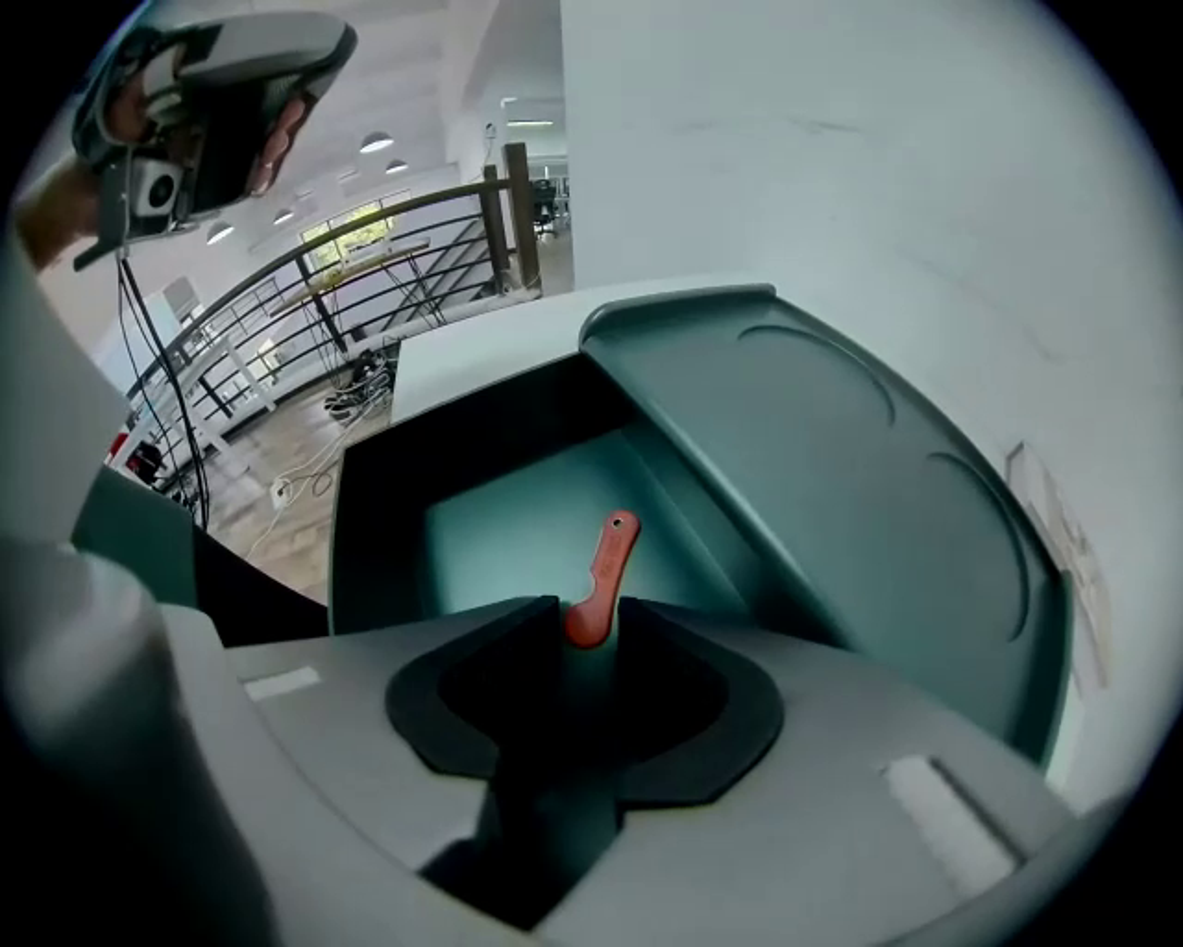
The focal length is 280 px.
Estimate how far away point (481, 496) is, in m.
0.145
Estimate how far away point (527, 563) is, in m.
0.123
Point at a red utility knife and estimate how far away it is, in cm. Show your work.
Location: (601, 578)
Edges: (580, 648), (619, 511)
Size in the image = √((619 − 580)² + (648 − 511)²) = 142 px
Physical size ≈ 6.2 cm
Distance from the camera = focal length × physical size ÷ size in the image = 280 × 6.2 ÷ 142 = 12.2 cm
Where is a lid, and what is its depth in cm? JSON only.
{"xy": [834, 498], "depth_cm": 6.7}
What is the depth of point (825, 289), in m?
0.319
